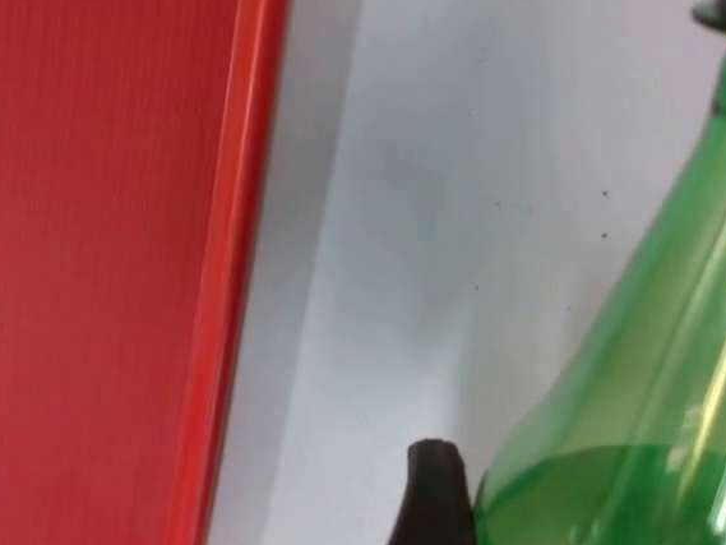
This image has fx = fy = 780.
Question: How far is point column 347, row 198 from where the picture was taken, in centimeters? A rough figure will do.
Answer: 16 centimeters.

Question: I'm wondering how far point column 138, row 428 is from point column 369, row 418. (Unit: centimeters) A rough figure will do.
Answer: 5 centimeters.

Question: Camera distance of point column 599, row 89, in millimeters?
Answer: 148 millimeters.

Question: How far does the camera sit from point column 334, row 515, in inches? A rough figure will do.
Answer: 7 inches.

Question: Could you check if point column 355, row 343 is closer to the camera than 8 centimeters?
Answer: Nope.

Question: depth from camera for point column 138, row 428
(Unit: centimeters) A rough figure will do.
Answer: 17 centimeters.

